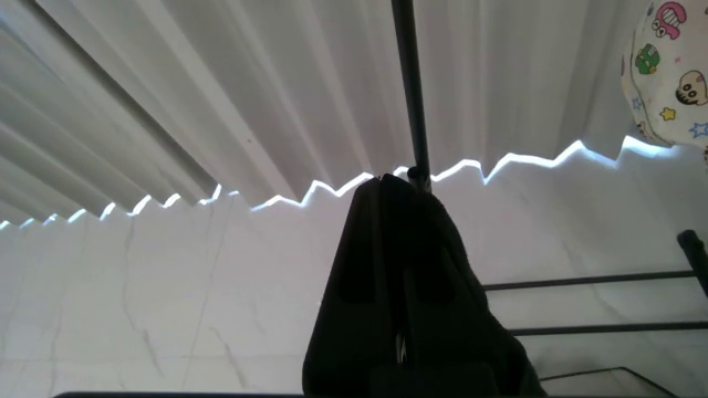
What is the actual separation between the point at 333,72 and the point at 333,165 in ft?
1.460

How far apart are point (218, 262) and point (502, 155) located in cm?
117.3

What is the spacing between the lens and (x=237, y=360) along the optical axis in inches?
47.68

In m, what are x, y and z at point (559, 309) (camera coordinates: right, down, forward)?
(0.612, 0.323, 1.051)

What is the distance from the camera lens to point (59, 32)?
99.0 centimetres

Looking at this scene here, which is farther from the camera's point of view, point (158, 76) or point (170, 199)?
point (170, 199)

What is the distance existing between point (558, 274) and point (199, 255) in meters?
1.305

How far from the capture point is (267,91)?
115.5 centimetres

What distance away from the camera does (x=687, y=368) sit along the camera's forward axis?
0.905 m

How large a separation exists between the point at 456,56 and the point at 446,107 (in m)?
0.190

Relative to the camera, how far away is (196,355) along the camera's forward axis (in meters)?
1.261

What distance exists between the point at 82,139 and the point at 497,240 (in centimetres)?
154.2

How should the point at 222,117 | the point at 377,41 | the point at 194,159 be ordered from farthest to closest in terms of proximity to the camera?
1. the point at 194,159
2. the point at 222,117
3. the point at 377,41

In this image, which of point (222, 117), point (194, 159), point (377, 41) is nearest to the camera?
point (377, 41)

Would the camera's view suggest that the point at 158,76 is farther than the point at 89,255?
No

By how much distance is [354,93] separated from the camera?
1145 millimetres

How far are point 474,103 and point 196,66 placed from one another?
873mm

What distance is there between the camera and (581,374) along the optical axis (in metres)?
0.957

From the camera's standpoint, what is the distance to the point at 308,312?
4.031 feet

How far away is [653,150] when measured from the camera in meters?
1.204

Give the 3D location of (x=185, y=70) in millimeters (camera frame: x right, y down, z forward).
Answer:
(-503, -393, 1081)

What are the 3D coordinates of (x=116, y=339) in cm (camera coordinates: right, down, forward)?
(-90.4, 54.1, 136.9)
